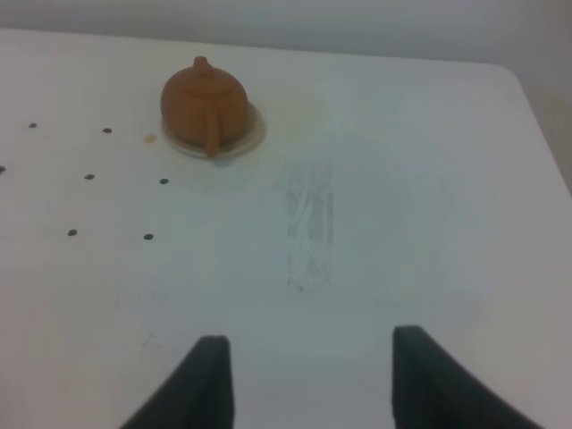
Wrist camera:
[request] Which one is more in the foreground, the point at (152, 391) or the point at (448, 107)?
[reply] the point at (152, 391)
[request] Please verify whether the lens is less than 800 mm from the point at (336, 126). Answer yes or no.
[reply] yes
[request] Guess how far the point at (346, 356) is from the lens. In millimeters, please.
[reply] 396 mm
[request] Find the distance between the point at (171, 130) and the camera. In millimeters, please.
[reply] 565 mm
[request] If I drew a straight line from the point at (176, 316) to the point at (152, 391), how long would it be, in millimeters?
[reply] 60 mm
